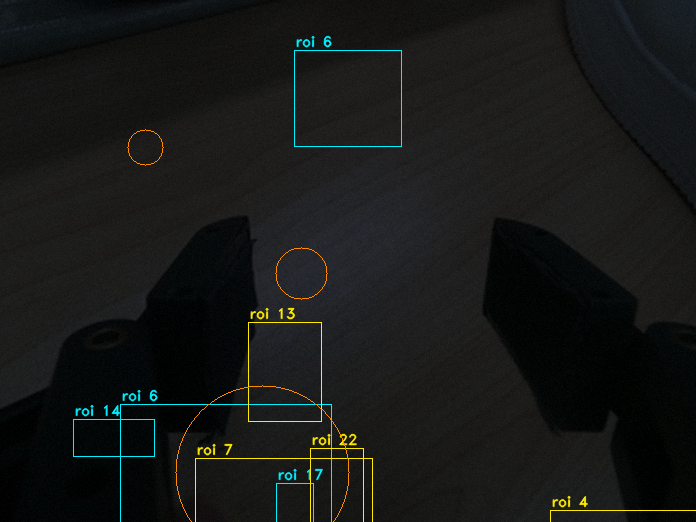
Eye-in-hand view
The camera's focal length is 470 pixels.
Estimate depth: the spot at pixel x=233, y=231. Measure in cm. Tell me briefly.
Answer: It's about 9.5 centimetres away.
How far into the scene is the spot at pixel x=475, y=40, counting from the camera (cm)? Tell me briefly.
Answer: Somewhere near 24.0 centimetres.
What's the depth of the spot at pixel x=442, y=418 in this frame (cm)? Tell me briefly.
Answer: Its depth is about 14.4 centimetres.
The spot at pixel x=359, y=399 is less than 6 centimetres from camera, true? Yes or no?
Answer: no
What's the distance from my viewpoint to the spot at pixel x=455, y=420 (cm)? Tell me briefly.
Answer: Maybe 14.5 centimetres.
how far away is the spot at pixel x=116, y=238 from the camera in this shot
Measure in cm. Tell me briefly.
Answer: Its depth is about 14.4 centimetres.
